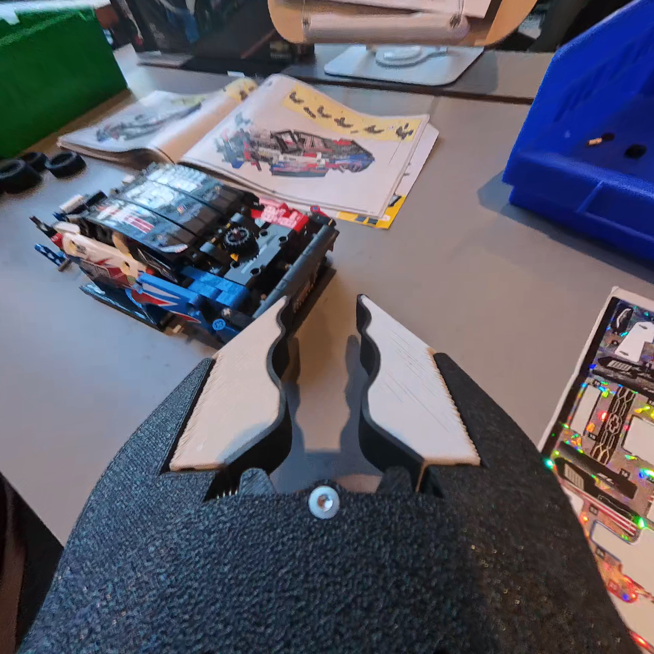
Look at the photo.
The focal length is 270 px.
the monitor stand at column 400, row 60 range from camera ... 44 centimetres
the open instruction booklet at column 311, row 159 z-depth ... 32 centimetres
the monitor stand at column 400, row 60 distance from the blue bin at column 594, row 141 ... 33 centimetres
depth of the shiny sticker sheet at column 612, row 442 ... 15 centimetres
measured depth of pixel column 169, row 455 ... 6 centimetres
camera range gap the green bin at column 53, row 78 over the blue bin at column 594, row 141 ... 14 centimetres
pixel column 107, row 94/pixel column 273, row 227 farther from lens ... Pixel column 107, row 94
